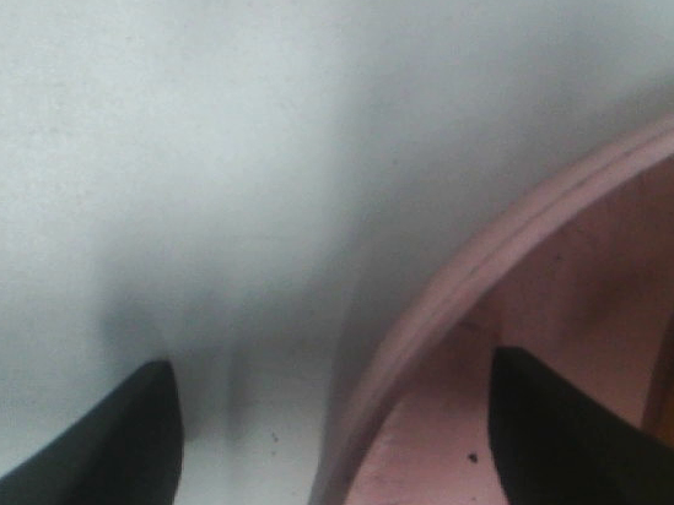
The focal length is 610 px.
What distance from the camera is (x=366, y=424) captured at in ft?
0.404

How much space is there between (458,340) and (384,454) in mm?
28

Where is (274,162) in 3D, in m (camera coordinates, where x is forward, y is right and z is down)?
(0.105, -0.011, -0.016)

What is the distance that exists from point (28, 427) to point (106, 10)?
0.076 meters

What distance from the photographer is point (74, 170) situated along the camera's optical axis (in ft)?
0.329

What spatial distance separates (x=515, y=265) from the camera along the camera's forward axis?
0.381ft

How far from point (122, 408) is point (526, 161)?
81mm

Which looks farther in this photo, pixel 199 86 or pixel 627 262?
pixel 627 262

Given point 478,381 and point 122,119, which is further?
point 478,381

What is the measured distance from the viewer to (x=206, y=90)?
0.326 feet

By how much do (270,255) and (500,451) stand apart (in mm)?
56

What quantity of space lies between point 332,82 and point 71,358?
2.67 inches

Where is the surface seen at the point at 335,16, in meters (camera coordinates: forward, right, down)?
(0.099, 0.000, -0.038)

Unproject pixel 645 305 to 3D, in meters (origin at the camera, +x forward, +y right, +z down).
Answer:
(0.123, 0.060, 0.010)

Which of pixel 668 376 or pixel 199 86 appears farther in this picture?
pixel 668 376

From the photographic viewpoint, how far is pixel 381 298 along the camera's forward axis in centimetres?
11.8

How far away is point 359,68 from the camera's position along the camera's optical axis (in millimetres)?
103

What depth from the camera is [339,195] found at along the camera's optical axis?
0.110 meters

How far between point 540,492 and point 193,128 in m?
0.081

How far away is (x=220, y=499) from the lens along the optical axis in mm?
127

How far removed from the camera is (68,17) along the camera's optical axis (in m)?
0.092
